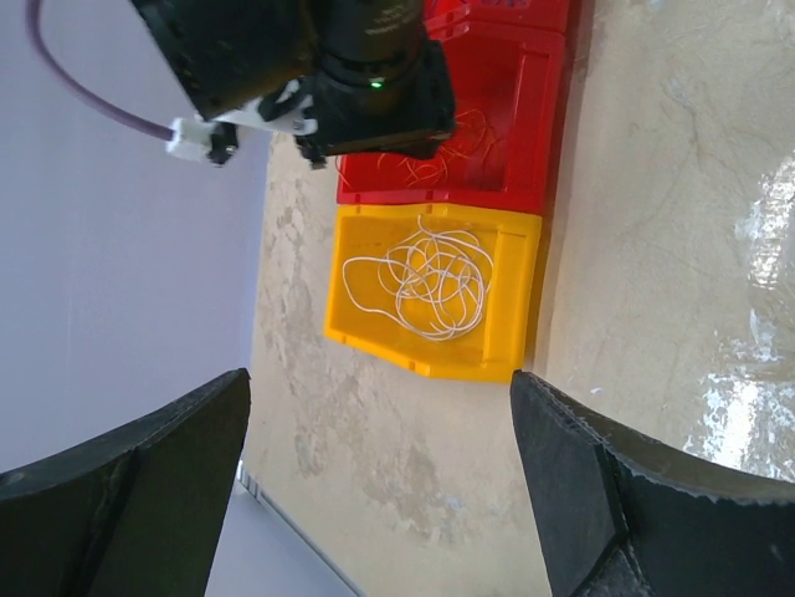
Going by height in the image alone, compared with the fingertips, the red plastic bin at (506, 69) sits higher.
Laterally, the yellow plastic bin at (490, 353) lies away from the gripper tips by 6.8 centimeters right.
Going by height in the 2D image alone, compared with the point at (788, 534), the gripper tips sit higher.
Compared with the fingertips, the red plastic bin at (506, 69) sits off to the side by 8.5 centimeters right.
